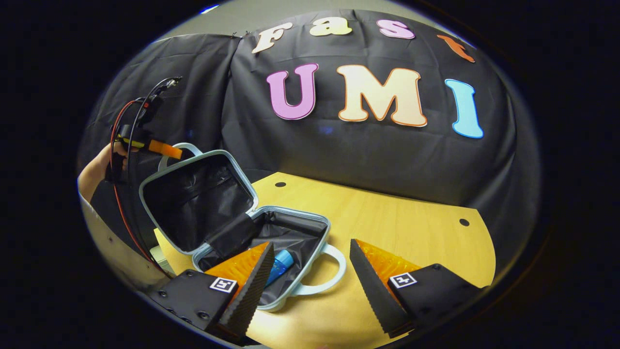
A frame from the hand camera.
camera depth of the table at (387, 233)	40.9 centimetres
viewer distance to point (305, 191)	69.1 centimetres
farther from viewpoint point (338, 110) vs point (326, 176)	Point (326, 176)
farthest of point (374, 118) and point (295, 173)	Point (295, 173)
real distance the table at (387, 233) to point (389, 135)	41.7 centimetres
distance from point (326, 176) to point (338, 110)	35.3 centimetres
distance camera to point (346, 125)	59.8 centimetres
